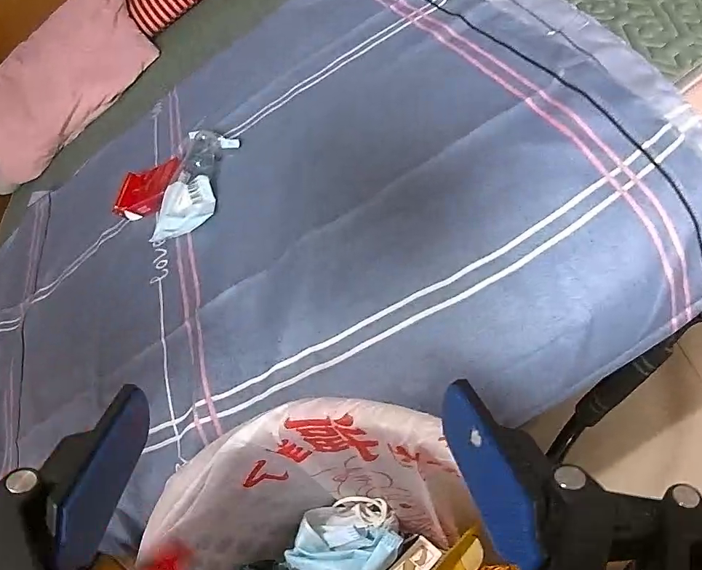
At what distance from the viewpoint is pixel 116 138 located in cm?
68.6

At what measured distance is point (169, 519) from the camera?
0.781 feet

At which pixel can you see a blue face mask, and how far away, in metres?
[342, 555], 0.263 metres

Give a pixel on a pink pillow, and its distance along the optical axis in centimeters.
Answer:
[65,75], 81.1 centimeters

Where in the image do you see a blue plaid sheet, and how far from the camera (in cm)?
(415, 205), 31.7 cm

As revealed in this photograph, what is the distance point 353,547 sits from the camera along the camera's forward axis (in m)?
0.27

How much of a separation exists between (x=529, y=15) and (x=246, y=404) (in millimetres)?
428

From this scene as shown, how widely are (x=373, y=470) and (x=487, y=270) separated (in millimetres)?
137

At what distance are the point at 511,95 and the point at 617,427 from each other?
1.396 ft

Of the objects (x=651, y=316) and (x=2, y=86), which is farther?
(x=2, y=86)

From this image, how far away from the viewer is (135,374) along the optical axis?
368 millimetres

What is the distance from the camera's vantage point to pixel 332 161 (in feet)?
1.25

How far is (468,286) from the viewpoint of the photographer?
27.3 centimetres

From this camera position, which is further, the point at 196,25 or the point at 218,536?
the point at 196,25

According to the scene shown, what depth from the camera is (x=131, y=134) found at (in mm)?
659

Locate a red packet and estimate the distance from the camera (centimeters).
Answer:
(145, 187), 48.9 centimeters

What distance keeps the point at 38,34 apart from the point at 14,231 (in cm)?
61.4

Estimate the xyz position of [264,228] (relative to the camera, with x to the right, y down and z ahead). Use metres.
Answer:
(-0.074, -0.048, 0.378)

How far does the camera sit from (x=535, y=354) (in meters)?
0.25

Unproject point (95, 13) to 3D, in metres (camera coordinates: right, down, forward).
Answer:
(-0.619, -0.682, 0.830)

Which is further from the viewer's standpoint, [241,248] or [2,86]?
[2,86]
